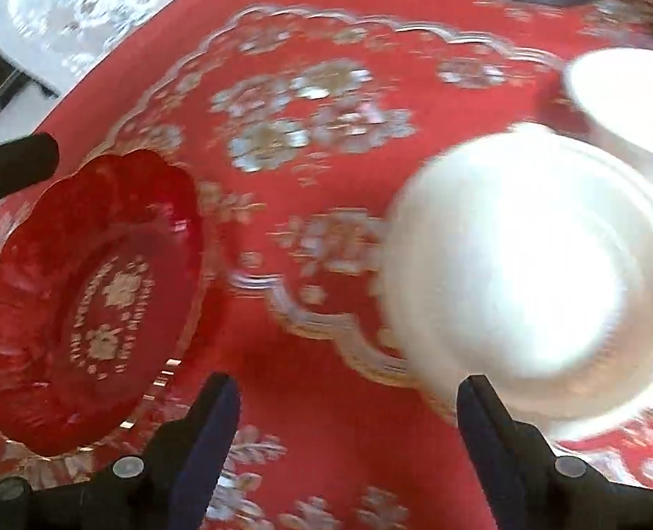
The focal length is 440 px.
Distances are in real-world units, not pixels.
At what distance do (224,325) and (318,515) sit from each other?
0.386ft

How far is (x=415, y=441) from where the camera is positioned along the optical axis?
191 millimetres

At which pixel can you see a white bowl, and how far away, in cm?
(539,277), 21.1 cm

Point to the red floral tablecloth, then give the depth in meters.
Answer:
[334,489], 0.189 meters

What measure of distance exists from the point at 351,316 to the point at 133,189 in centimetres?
17.4

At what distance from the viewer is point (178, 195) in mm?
252

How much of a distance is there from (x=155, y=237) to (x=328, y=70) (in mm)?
190

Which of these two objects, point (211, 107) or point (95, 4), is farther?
point (95, 4)

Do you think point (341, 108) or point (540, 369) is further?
point (341, 108)

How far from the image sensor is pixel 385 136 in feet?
0.925

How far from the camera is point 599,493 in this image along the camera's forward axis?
0.199 feet

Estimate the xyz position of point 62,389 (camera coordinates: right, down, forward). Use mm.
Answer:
(-178, 83, 245)

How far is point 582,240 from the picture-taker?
8.13 inches

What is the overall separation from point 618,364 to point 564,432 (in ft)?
0.187

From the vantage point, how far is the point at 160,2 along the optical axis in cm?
71.6

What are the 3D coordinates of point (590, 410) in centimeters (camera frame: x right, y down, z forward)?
(10.2, 5.7, 14.0)

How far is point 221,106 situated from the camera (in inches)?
13.52

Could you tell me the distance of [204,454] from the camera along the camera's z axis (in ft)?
0.290

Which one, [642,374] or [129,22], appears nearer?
[642,374]
